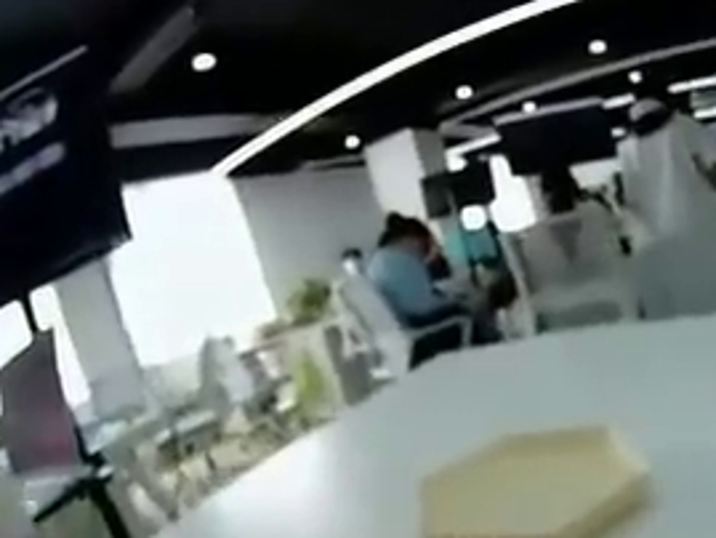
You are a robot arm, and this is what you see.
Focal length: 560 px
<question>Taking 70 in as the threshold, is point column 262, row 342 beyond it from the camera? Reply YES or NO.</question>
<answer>YES</answer>
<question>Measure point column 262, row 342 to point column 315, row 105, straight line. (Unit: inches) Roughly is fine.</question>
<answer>85 in</answer>
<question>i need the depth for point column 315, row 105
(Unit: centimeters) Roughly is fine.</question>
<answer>500 cm</answer>
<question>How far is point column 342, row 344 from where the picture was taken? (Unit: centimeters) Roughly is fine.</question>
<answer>413 cm</answer>
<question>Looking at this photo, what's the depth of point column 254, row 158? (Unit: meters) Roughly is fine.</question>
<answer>6.11 m</answer>
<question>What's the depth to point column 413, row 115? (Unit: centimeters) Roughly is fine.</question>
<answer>639 cm</answer>
